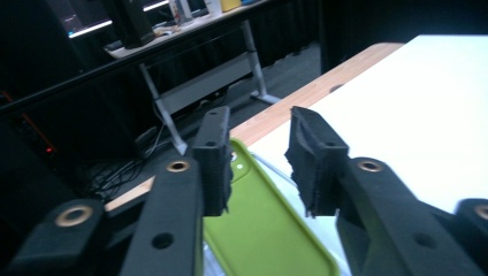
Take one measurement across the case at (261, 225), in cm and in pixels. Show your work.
True size: about 7.1 cm
Edges: (219, 259), (289, 204)
Size in pixels = sqrt((289 - 219)^2 + (259 - 204)^2) = 89 px
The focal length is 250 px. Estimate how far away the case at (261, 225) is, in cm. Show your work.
Distance = focal length * true size / size in pixels = 250 * 7.1 / 89 = 19.9 cm
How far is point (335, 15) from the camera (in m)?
1.318
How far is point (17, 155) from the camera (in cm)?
98.7
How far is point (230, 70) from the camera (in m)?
1.790
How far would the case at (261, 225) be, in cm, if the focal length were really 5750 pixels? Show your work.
Distance = focal length * true size / size in pixels = 5750 * 7.1 / 89 = 458.7 cm
